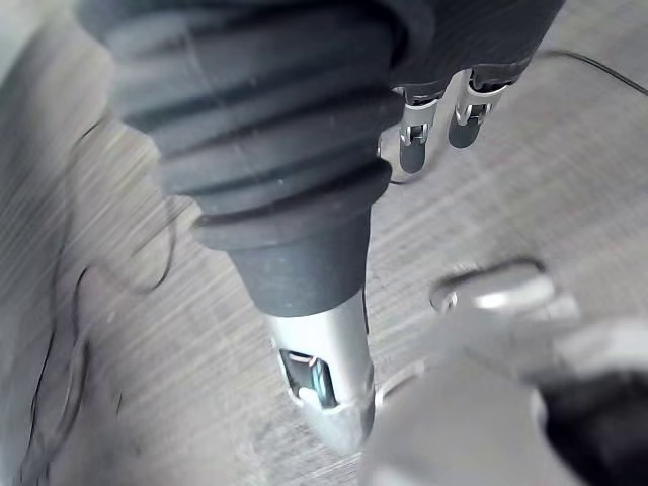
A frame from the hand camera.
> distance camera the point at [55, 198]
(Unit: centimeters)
99.6 cm.
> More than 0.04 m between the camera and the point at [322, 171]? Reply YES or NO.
YES.
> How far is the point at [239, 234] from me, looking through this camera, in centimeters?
6.2 cm.
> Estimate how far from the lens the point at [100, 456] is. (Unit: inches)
34.3 in.
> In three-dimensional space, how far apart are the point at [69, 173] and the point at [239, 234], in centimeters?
122.8 cm.
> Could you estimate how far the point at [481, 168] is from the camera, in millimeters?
516 mm.
